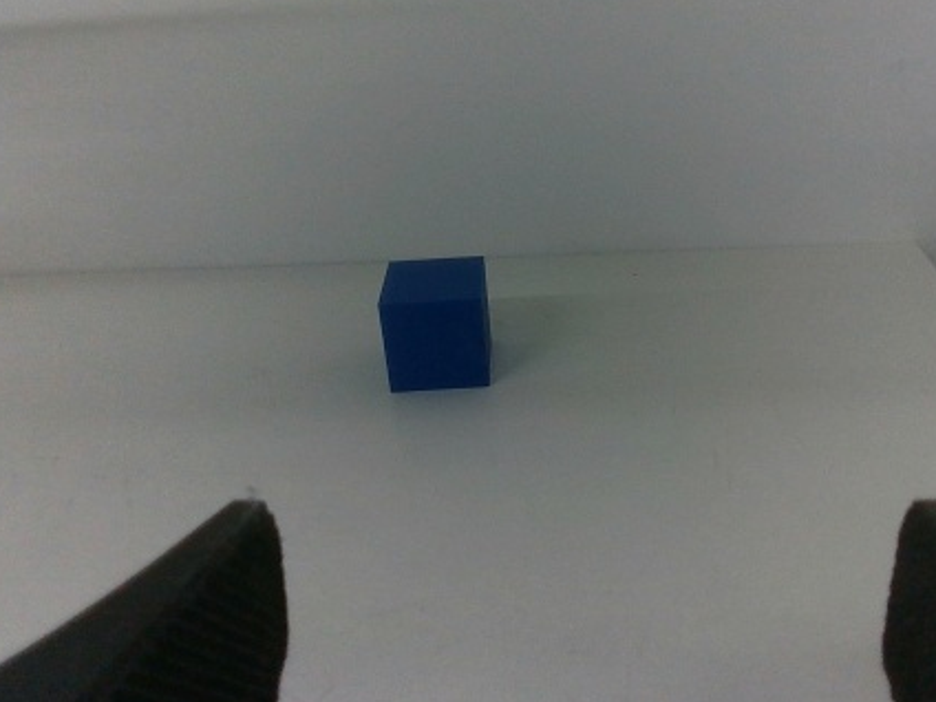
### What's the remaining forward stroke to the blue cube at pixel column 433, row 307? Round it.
In the gripper's forward direction, the gap from the tips to the blue cube at pixel column 433, row 307 measures 35 centimetres.

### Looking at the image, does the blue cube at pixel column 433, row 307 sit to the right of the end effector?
No.

